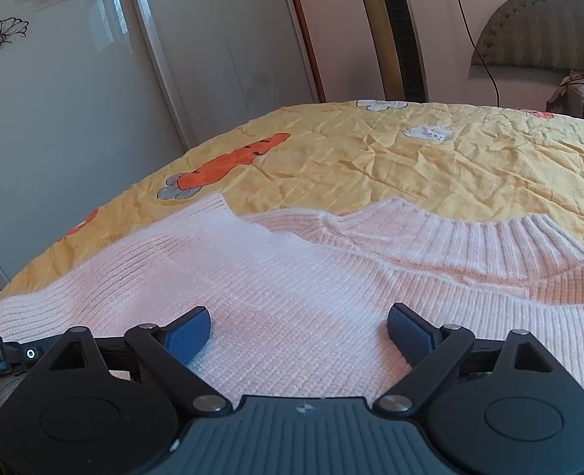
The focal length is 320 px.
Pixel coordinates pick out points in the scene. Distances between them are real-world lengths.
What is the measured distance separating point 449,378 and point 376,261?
120 mm

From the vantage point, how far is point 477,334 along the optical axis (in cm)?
12.4

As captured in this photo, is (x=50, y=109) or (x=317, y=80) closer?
(x=50, y=109)

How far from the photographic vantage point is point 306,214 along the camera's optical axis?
236mm

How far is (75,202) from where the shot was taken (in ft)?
2.21

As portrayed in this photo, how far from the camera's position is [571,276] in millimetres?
120

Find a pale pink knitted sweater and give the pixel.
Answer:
(350, 283)

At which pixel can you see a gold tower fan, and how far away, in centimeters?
(397,28), 65.3 centimeters

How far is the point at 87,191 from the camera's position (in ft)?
2.28

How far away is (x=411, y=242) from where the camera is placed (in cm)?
19.3

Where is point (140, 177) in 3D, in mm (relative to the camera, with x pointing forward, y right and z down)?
(817, -429, -168)

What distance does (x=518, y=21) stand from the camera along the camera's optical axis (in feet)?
2.28

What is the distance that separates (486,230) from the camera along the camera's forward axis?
0.594 ft

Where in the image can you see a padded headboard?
[563,24]

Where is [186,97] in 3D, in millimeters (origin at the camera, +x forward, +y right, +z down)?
(850, -320, -418)

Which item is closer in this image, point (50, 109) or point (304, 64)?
point (50, 109)

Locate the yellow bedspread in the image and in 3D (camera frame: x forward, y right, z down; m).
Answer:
(478, 164), at (0.271, 0.184, -0.073)

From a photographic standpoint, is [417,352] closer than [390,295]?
Yes

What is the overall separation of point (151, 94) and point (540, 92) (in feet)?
4.31

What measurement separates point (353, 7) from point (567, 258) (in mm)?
1334

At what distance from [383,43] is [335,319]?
2.676 ft
